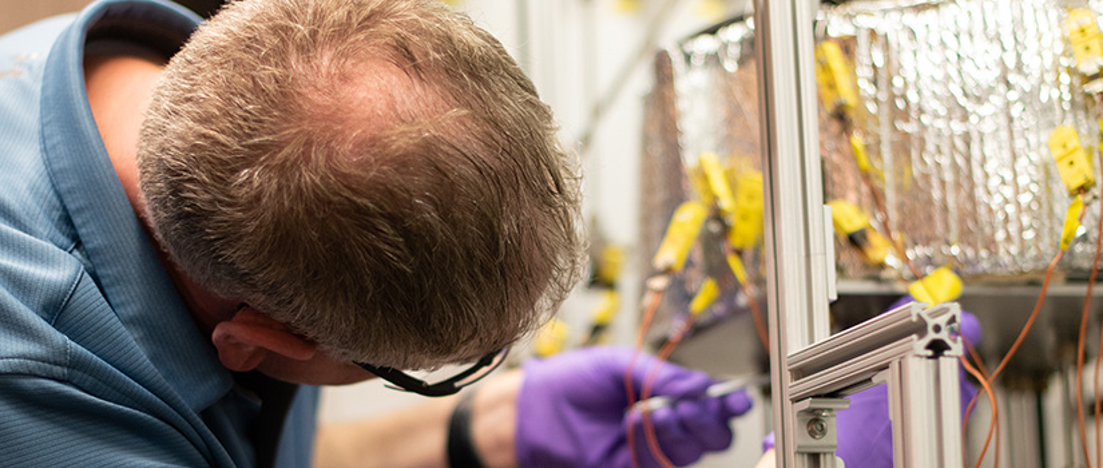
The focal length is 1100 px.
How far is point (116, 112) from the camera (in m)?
0.61
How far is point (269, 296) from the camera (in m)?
0.53
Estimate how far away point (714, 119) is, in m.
0.77
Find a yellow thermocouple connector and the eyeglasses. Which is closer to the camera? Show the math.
Yellow thermocouple connector: at (748, 211), depth ≈ 74.0 cm
Eyeglasses: at (444, 384), depth ≈ 59.7 cm
Compare the depths: 59.7 < 74.0
Closer to the camera: eyeglasses
